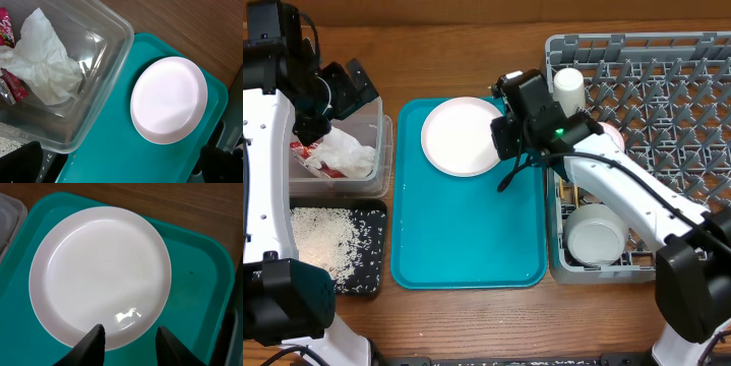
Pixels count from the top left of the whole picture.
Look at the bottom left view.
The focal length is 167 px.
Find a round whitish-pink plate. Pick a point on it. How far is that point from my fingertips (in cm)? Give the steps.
Where the fingertips would meet: at (129, 333), depth ≈ 9.5 cm
Round whitish-pink plate: at (97, 276), depth ≈ 23.0 cm
Ahead = object depth − fingertip depth = 23.0 − 9.5 = 13.5 cm
Right of the fingertips ≈ -4.4 cm
Down from the fingertips ≈ -3.0 cm
Straight-line distance = √(ahead² + right² + down²) = √(13.5² + (-4.4)² + (-3.0)²) = 14.5 cm
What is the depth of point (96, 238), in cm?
23.9
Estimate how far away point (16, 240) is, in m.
0.248
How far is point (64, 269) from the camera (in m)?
0.235
